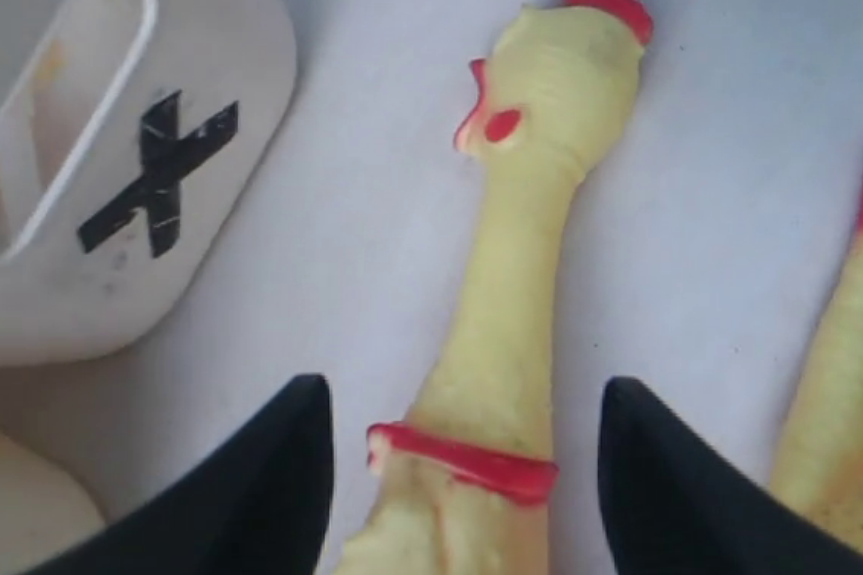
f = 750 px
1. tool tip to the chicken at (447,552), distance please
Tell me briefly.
The chicken at (447,552) is located 6.1 cm from the end effector's fingertips.
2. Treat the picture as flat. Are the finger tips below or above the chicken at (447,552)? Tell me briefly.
The finger tips appear above the chicken at (447,552) in the picture.
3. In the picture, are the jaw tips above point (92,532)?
Yes.
